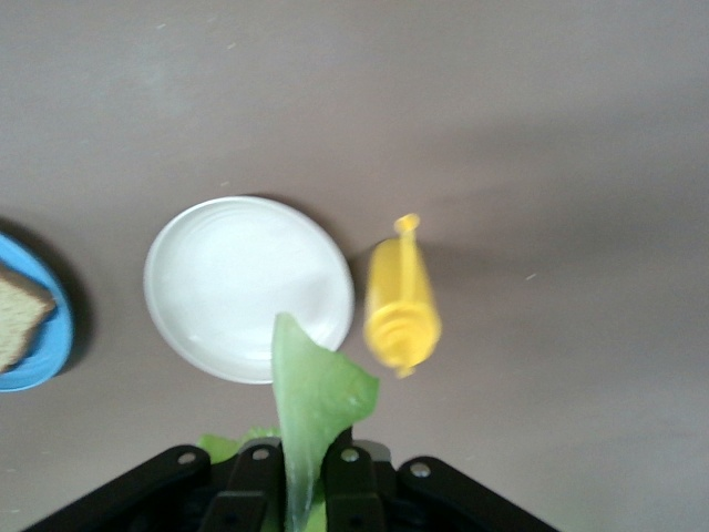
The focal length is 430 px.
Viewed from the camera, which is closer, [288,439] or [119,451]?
[288,439]

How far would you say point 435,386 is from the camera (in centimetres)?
46.8

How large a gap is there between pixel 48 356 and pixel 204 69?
34.2 centimetres

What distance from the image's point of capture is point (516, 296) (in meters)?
0.42

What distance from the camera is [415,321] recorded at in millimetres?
295

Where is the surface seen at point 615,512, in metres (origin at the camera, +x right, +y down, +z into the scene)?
(0.323, 0.306, 0.531)

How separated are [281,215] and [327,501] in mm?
321

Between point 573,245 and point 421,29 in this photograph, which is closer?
point 421,29

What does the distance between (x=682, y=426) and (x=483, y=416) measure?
0.22m

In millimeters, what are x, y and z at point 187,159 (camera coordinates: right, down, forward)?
(-153, -98, 385)

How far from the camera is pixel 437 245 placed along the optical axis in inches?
15.97

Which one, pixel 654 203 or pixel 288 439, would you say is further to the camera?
pixel 654 203

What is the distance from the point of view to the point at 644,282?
0.41 m

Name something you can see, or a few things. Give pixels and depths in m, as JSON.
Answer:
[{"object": "blue plate", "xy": [54, 338], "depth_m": 0.444}, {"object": "leaf", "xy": [319, 392], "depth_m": 0.135}]

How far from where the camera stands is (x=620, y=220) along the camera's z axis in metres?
0.39

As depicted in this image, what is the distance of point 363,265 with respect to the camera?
0.42 meters

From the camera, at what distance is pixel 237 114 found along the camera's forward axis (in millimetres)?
369

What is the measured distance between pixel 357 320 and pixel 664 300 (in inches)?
11.98
